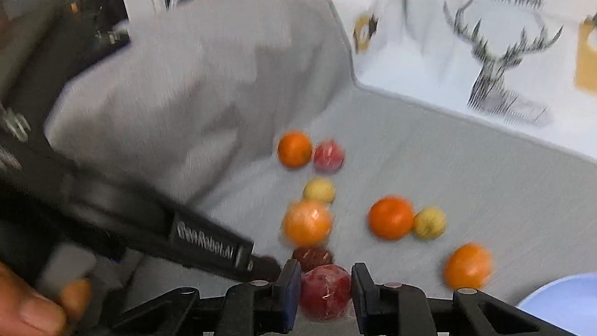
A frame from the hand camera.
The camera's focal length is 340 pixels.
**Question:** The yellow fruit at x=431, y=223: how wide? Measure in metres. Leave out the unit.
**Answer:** 0.03

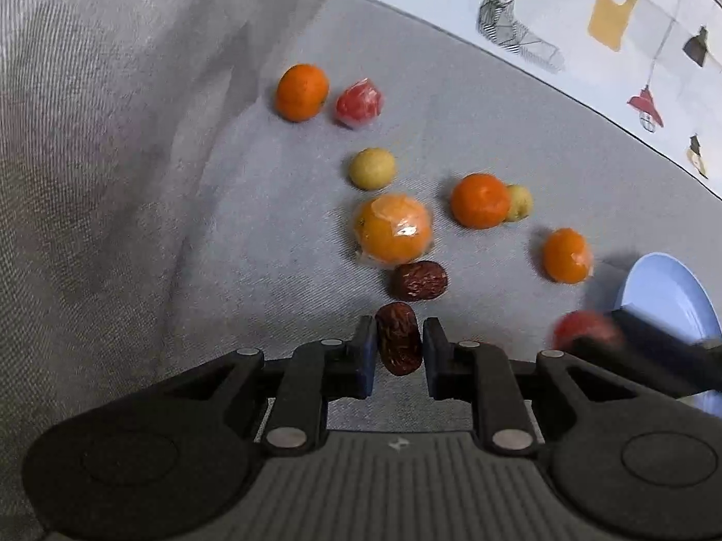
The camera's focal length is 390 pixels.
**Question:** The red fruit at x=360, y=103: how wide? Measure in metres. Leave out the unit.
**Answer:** 0.03

